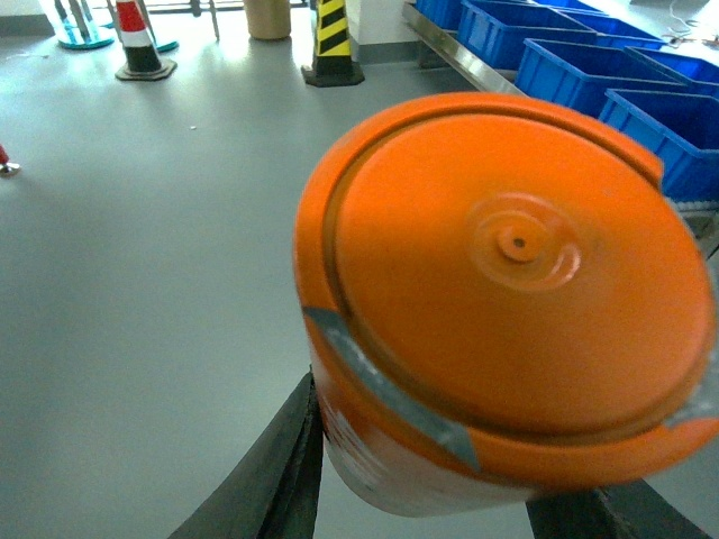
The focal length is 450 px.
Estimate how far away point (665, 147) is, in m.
1.152
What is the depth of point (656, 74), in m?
1.609
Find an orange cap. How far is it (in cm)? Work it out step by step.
Location: (500, 252)
Edge pixels: (452, 418), (570, 111)
Span in the image = √((570 − 452)² + (418 − 111)²) = 329 px
Physical span ≈ 5.3 cm
Distance from the camera = focal length × physical span ÷ span in the image = 450 × 5.3 ÷ 329 = 7.2 cm
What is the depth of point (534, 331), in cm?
7.3
